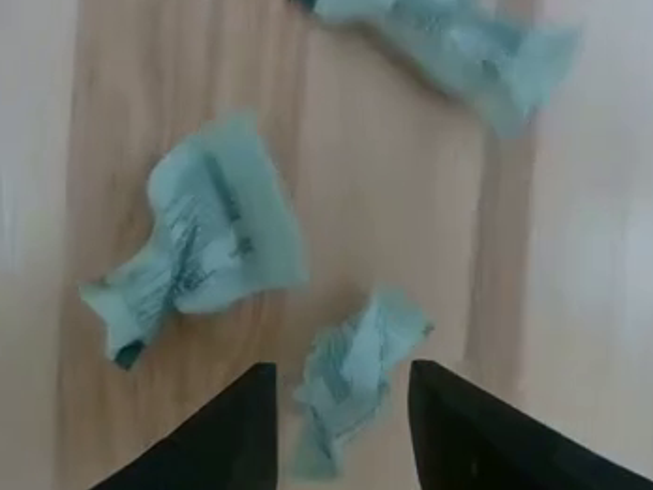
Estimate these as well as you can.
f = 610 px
What's the depth of the point at <104, 145> in this frame?
=> 11.6 centimetres
distance camera the point at <258, 267>
=> 11.8 centimetres
Measure how far the point at <104, 145> and the point at <102, 128> are from each other.
=> 0.3 centimetres
How much further from the camera does the point at <565, 130> appear to be than the point at <36, 184>?
=> 3.5 centimetres
Depth-wise, which is further back, the point at <8, 408> or the point at <490, 85>?
=> The point at <490, 85>
